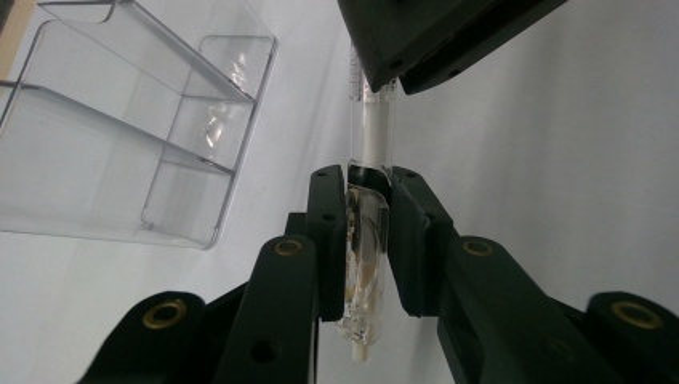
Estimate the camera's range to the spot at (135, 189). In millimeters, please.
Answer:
around 134 mm
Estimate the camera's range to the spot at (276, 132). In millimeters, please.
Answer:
around 188 mm
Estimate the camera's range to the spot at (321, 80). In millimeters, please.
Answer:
around 186 mm
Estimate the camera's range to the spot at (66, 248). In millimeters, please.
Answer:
around 220 mm
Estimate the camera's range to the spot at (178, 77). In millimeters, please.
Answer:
around 142 mm
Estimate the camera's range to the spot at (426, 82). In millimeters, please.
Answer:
around 85 mm
